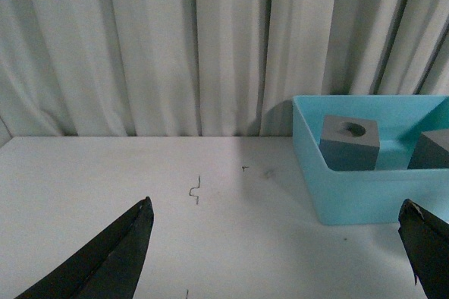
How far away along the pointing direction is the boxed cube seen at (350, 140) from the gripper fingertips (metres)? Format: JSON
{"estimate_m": 0.327}
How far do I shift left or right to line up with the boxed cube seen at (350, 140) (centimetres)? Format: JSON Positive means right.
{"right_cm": 15.8}
